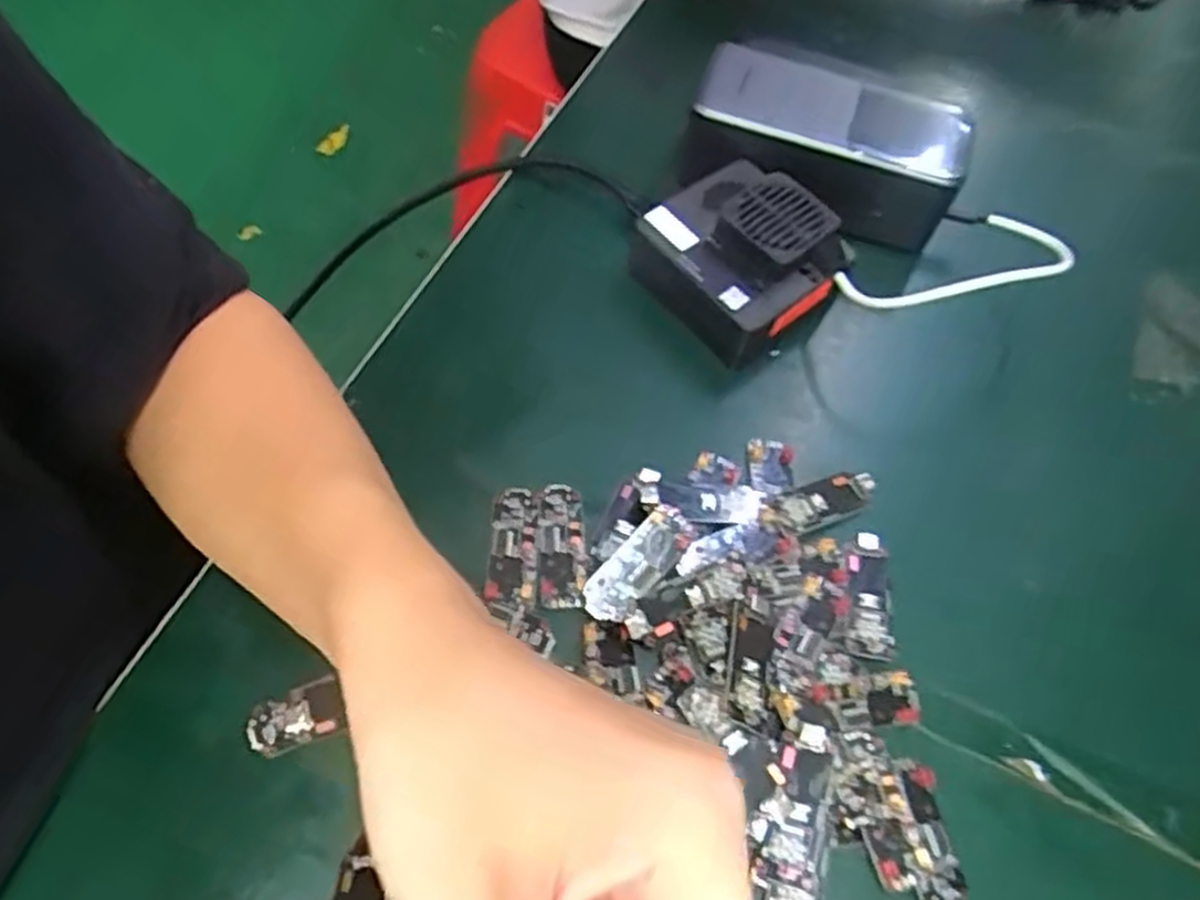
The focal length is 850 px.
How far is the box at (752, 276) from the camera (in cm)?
39.0
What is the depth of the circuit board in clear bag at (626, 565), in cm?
33.0
